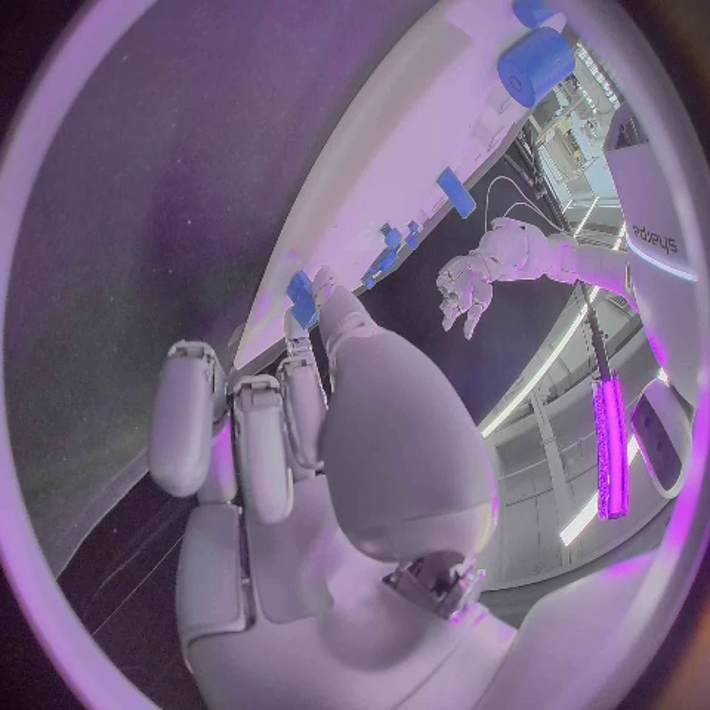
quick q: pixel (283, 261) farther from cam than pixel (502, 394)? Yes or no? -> no
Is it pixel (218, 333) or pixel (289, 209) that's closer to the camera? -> Between pixel (218, 333) and pixel (289, 209), the lens is nearest to pixel (289, 209).
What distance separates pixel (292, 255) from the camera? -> Pixel (292, 255) sits 9.5 cm from the camera.
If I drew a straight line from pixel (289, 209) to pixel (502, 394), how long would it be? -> distance from pixel (289, 209) to pixel (502, 394) is roughly 160.4 cm
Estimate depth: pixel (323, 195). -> Pixel (323, 195) is at a depth of 7.2 cm.
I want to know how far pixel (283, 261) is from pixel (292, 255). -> From pixel (283, 261) to pixel (292, 255) it is 0.5 cm.
